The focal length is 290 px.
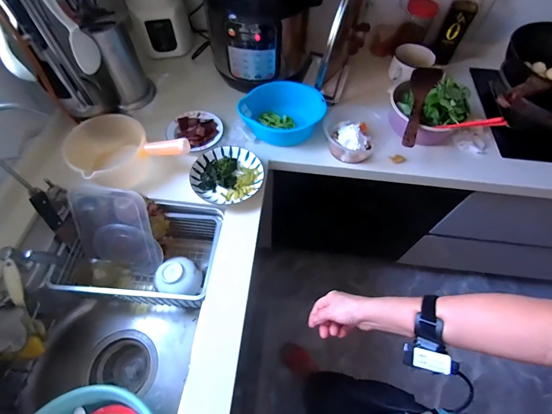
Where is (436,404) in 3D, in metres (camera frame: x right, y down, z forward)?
(0.655, 0.806, 1.199)

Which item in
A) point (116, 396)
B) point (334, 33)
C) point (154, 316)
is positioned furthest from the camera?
point (154, 316)

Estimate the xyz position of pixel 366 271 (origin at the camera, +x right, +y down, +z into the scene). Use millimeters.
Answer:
(465, 333, 1514)

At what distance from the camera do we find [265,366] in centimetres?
143.9

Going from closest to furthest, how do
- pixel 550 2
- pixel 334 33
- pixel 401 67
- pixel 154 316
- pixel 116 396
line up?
pixel 116 396, pixel 334 33, pixel 154 316, pixel 401 67, pixel 550 2

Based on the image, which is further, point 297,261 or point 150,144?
point 297,261

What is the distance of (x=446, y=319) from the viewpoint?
40.3 centimetres

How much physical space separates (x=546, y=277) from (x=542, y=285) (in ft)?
0.184

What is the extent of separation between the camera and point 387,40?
106.9 cm

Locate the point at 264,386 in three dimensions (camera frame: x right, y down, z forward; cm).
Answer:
(-5.6, 86.6, 141.6)

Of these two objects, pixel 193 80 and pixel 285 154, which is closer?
pixel 285 154

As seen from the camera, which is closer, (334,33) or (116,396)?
(116,396)

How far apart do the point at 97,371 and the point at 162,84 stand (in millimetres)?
858

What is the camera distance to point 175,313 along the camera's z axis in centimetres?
81.2

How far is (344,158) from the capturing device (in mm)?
803

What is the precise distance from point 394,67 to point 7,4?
0.992 m

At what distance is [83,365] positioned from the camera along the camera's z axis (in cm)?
83.4

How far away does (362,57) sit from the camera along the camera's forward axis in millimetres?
1090

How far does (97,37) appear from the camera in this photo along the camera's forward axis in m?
0.738

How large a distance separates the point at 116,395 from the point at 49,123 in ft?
2.297

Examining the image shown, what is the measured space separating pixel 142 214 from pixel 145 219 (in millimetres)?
14

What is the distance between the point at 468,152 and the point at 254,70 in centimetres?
66.1

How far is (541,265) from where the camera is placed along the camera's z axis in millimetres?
1482
